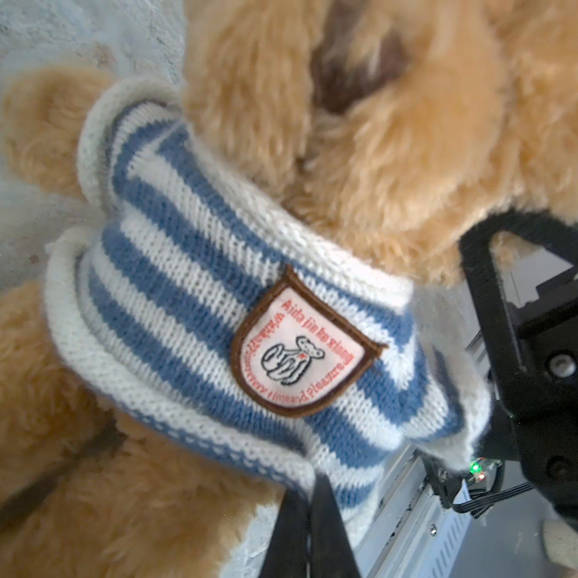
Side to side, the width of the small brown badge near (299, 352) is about 0.030 m.
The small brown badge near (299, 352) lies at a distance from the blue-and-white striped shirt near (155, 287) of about 0.040 m.
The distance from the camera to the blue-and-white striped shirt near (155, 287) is 0.082 m.
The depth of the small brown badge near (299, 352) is 0.081 m.
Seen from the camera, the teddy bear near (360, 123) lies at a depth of 0.064 m.
